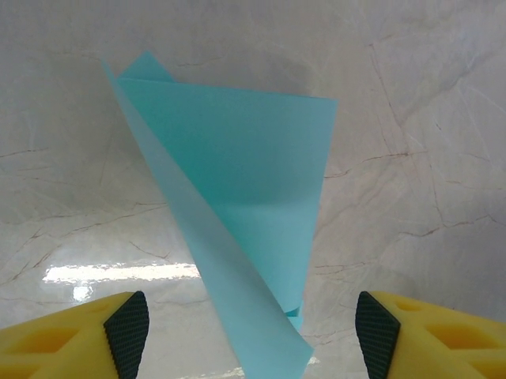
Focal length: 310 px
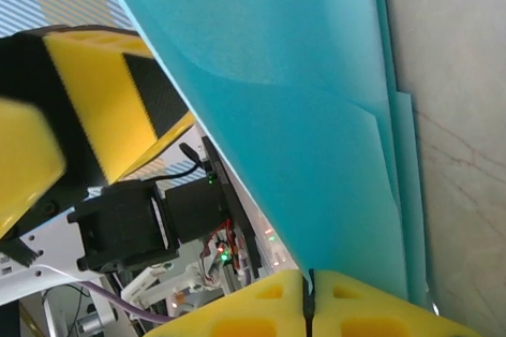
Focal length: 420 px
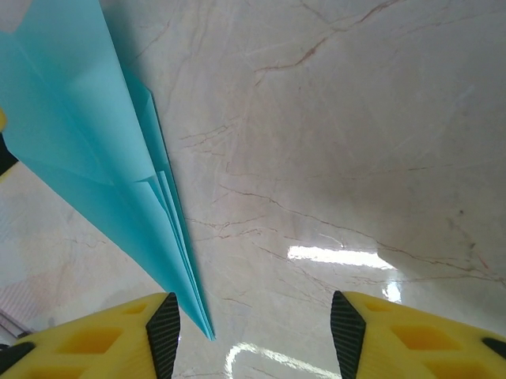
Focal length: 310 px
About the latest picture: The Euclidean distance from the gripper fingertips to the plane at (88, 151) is 13.5 centimetres.
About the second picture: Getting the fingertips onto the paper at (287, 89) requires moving 0.4 centimetres to the left, 4.7 centimetres up and 0.0 centimetres forward.
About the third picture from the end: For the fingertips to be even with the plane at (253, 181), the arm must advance 5.8 centimetres.
